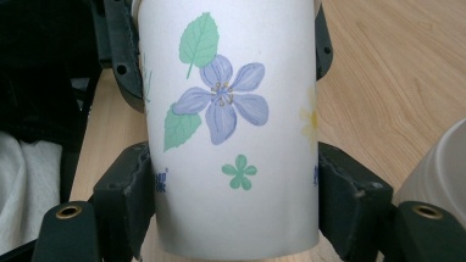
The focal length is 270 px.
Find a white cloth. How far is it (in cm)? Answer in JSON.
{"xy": [4, 168], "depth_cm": 29.7}
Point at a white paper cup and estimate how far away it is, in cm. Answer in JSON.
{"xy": [227, 50], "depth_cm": 7.1}
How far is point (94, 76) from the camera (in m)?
0.40
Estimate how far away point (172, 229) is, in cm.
8.0
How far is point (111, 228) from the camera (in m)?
0.07
